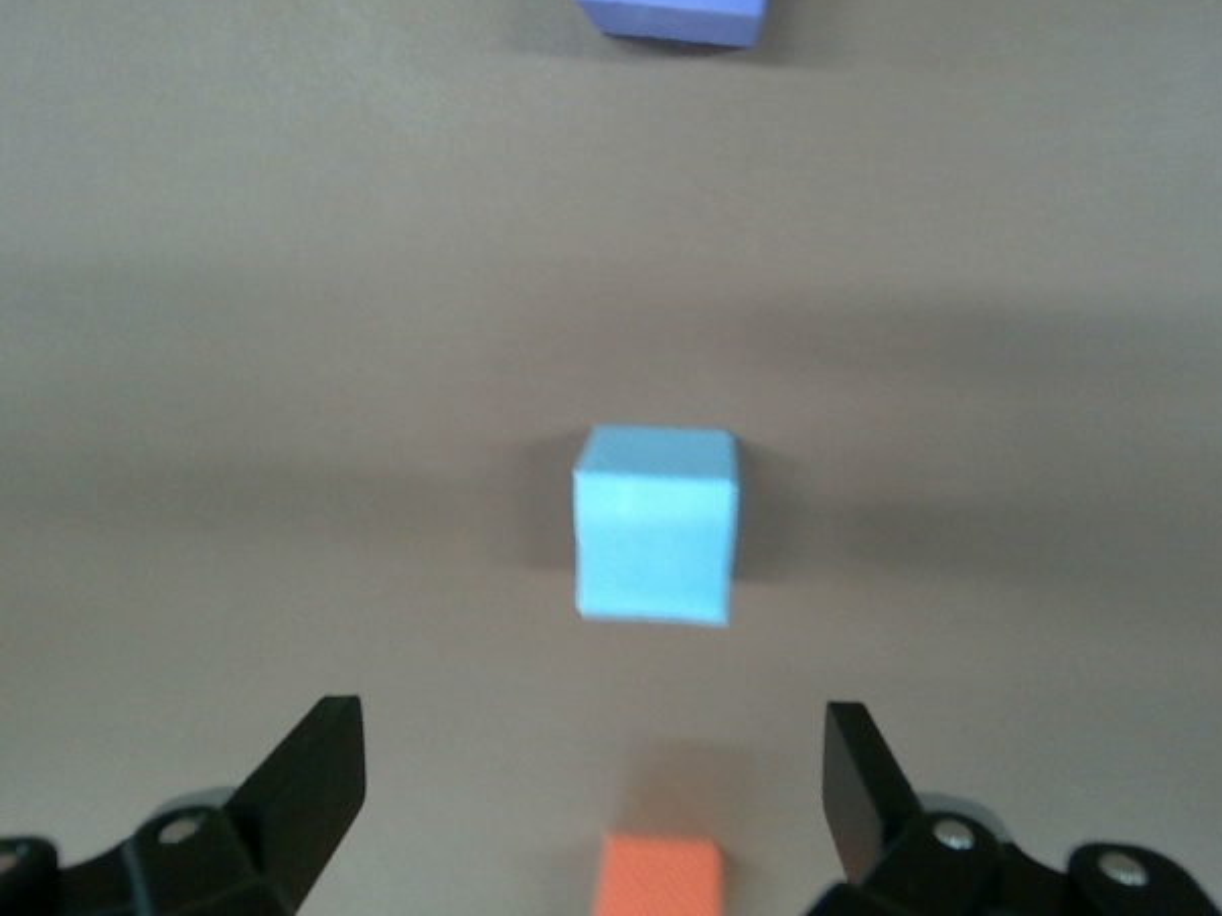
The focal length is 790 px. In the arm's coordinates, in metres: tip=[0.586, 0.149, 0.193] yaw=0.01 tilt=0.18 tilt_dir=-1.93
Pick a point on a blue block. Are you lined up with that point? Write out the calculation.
Blue block: pixel (655, 501)
Spot straight below the gripper: (645, 485)
Error right in the image: about 0.004 m
Error up in the image: about -0.006 m
Image right, in the arm's axes = (cos(yaw), sin(yaw)) = (cos(0.01), sin(0.01)) = (1.000, 0.010)
Image up, in the arm's axes = (-sin(yaw), cos(yaw)) = (-0.010, 1.000)
Move = error right * image right + error up * image up = 0.004 * (1.000, 0.010) + (-0.006) * (-0.010, 1.000) = (0.004, -0.006) m
New position = tip + move = (0.586, 0.149) + (0.004, -0.006) = (0.590, 0.143) m
Distance to move = sqrt(0.004^2 + (-0.006)^2) = 0.007 m
Lined up (within 0.02 m)? 0.007 < 0.02, so yes
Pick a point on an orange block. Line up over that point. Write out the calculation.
Orange block: pixel (651, 876)
Spot straight below the gripper: (645, 485)
Error right in the image: about -0.002 m
Error up in the image: about -0.231 m
Image right, in the arm's axes = (cos(yaw), sin(yaw)) = (cos(0.01), sin(0.01)) = (1.000, 0.010)
Image up, in the arm's axes = (-sin(yaw), cos(yaw)) = (-0.010, 1.000)
Move = error right * image right + error up * image up = -0.002 * (1.000, 0.010) + (-0.231) * (-0.010, 1.000) = (0.000, -0.231) m
New position = tip + move = (0.586, 0.149) + (0.000, -0.231) = (0.586, -0.082) m
Distance to move = sqrt(0.000^2 + (-0.231)^2) = 0.231 m
Already lined up (within 0.02 m)? 0.231 >= 0.02, so no
